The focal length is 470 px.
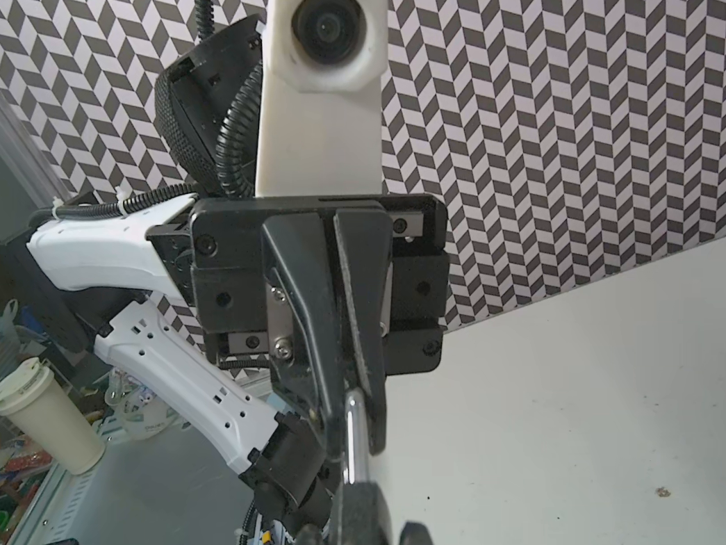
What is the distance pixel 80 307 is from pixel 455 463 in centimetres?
43.5

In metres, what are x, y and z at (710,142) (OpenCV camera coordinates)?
(0.498, -0.176, 0.691)

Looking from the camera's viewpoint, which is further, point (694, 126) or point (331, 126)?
point (694, 126)

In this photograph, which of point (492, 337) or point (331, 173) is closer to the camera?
point (331, 173)

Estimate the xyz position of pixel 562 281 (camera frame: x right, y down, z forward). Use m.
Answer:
(0.334, 0.016, 0.792)

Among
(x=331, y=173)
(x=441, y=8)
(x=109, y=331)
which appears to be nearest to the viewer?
(x=331, y=173)

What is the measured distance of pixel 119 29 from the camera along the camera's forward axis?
586 mm

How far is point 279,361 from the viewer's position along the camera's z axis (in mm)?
173

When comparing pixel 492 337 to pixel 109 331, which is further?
pixel 492 337

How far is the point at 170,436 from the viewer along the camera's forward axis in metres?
0.771

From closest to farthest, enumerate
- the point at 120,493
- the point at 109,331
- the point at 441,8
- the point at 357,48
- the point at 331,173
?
the point at 357,48 < the point at 331,173 < the point at 109,331 < the point at 441,8 < the point at 120,493

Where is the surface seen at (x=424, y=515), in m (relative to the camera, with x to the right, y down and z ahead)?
(0.068, 0.255, 0.509)

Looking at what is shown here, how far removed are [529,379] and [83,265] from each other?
52.7 cm

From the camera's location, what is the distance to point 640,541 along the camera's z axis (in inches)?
16.56

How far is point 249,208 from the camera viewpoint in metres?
0.164

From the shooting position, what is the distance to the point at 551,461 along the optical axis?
511 millimetres

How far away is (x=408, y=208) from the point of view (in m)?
0.191

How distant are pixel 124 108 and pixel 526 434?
0.648 meters

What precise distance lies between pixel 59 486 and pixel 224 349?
80.4cm

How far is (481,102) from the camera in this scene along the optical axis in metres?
0.652

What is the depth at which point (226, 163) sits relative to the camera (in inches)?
7.60

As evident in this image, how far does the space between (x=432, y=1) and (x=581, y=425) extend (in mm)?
507

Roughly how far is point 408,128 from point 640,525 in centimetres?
50.8
